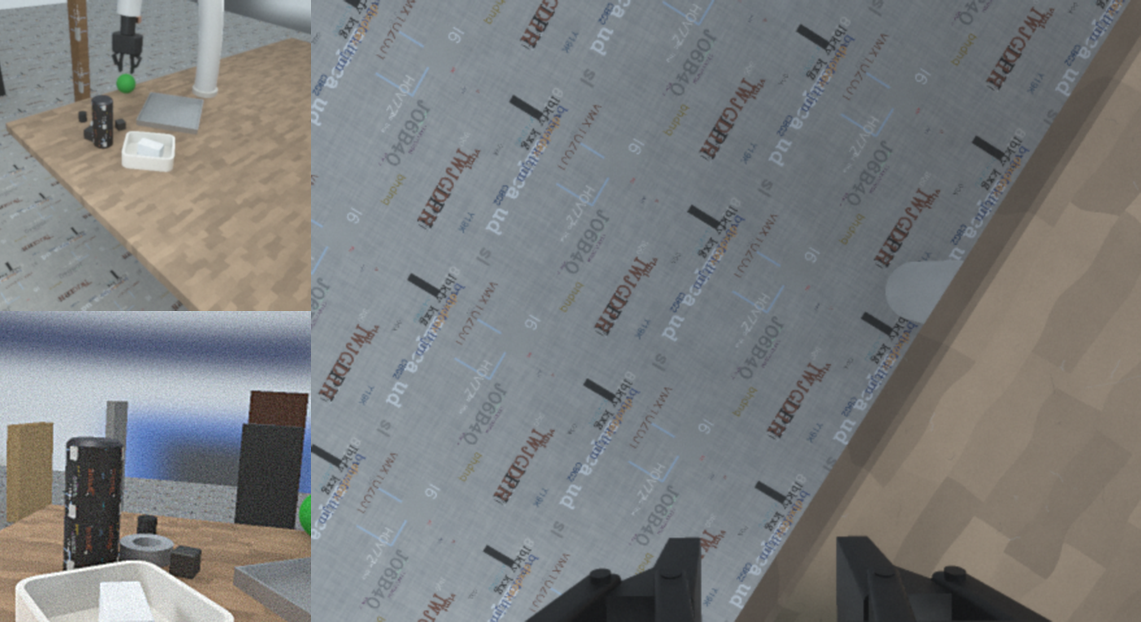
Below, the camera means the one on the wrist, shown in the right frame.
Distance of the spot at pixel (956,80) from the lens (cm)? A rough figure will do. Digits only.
91
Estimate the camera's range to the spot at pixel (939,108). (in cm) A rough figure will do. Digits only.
91
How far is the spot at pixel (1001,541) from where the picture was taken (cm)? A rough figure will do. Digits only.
20
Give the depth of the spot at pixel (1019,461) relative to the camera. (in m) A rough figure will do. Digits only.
0.20
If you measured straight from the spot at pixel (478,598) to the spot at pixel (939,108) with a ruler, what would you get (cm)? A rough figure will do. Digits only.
105
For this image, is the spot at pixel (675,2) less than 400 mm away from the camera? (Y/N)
N.
